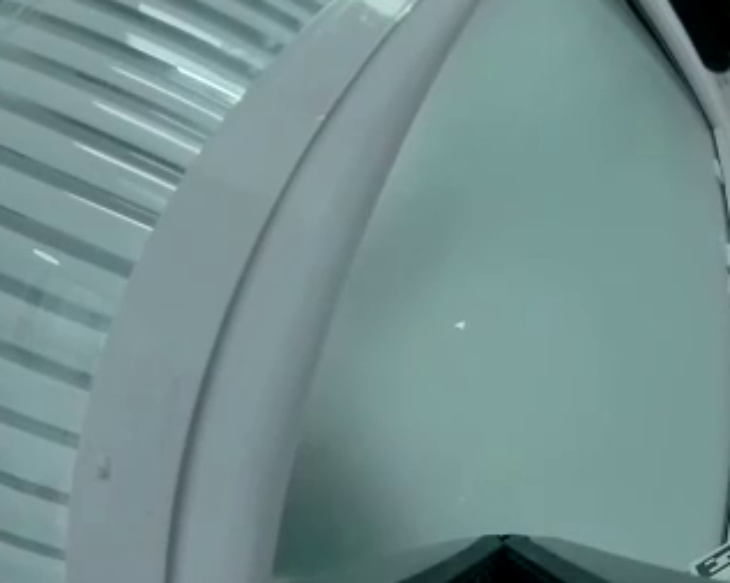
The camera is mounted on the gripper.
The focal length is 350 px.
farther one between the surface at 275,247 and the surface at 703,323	surface at 703,323
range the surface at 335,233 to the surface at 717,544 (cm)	91.6
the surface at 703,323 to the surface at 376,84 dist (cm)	73.0
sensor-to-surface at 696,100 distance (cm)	78.0
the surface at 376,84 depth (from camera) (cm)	20.7
